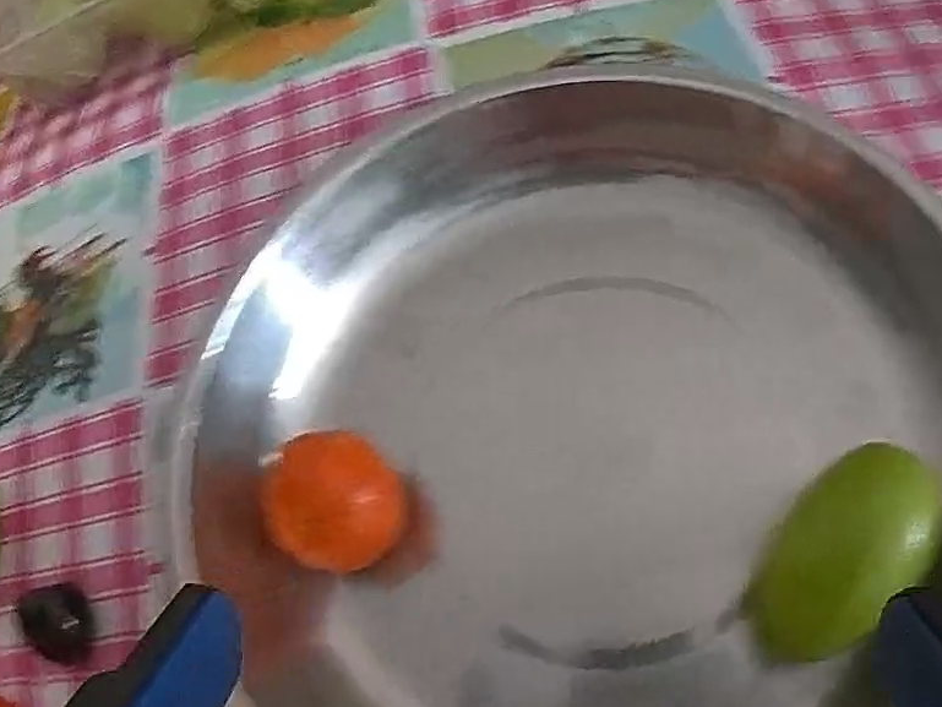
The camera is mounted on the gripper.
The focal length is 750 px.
> If you cut the photo in half but wanted to keep the small orange near (328, 494), which half would you throw away, left or right?
right
> Suppose this picture is shown in an ordinary, unmirrored preview. Does the green fruit near (860, 532) appear on the right or left side of the small orange near (328, 494)?
right
> Which way should the green fruit near (860, 532) slide to reach the nearer side edge of the photo, right or left?
right
